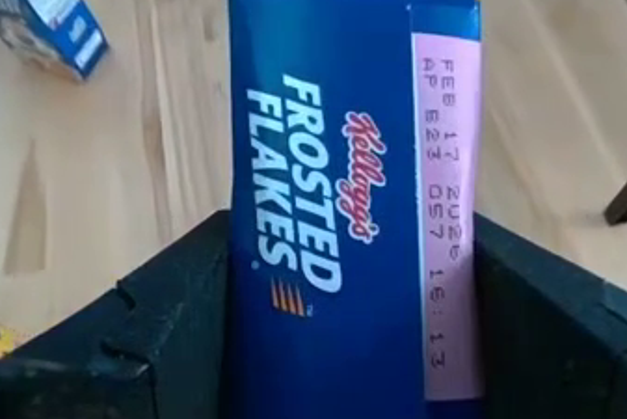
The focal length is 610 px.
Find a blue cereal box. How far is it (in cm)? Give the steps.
Location: (350, 203)
Edges: (233, 220), (469, 224)
Size in pixels = √((469 − 233)² + (224 − 220)²) = 236 px
True size ≈ 3.5 cm
Distance = focal length × true size / size in pixels = 610 × 3.5 / 236 = 9.0 cm
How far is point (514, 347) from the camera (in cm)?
7.8
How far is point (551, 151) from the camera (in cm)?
43.7
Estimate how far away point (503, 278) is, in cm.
8.1
